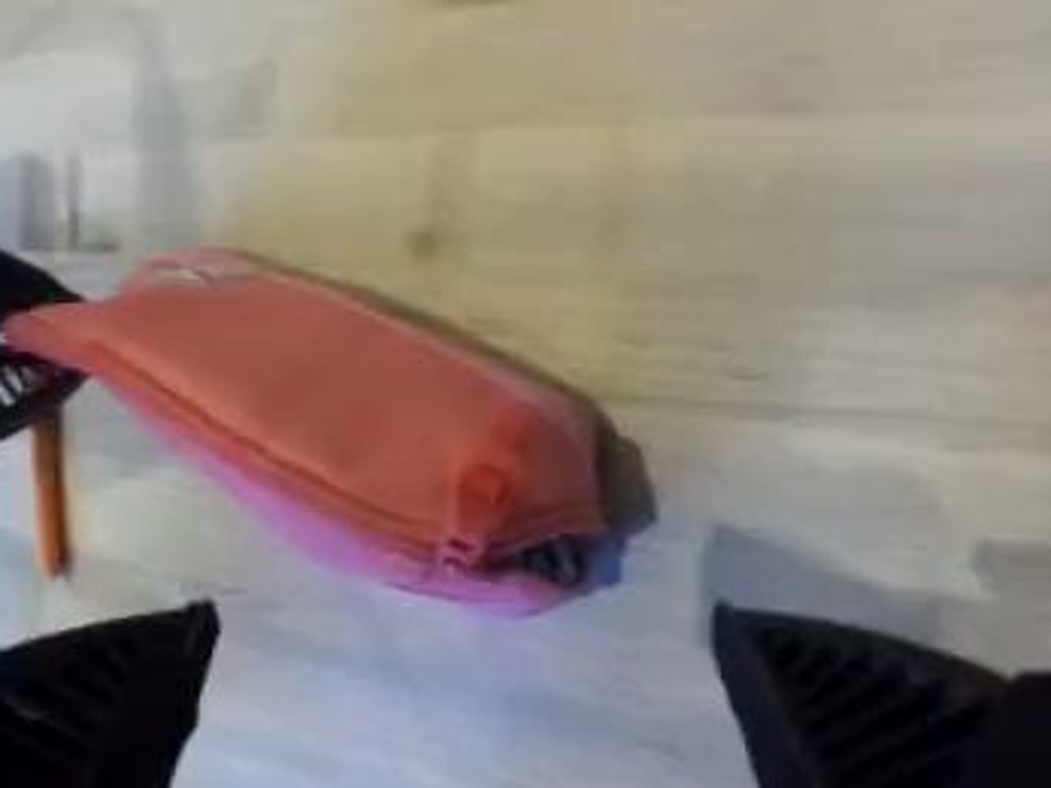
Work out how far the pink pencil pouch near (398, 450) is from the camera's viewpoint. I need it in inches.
Roughly 12.7 inches.
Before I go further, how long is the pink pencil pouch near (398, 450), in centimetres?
Roughly 19.0 centimetres.
